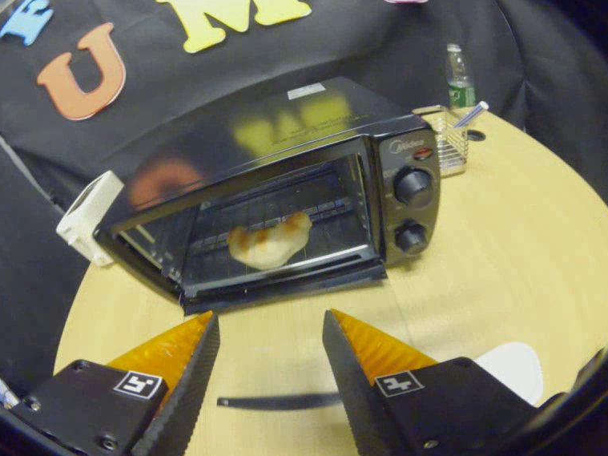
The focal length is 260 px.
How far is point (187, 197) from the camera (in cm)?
20.3
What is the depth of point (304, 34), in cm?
48.9
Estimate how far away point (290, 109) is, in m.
0.27
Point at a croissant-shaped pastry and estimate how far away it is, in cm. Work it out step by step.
Position in the image: (267, 238)
Edge pixels: (230, 253), (309, 234)
Size in the image = √((309 − 230)² + (253 − 234)²) = 81 px
Physical size ≈ 10.4 cm
Depth = focal length × physical size / size in the image = 260 × 10.4 / 81 = 33.4 cm
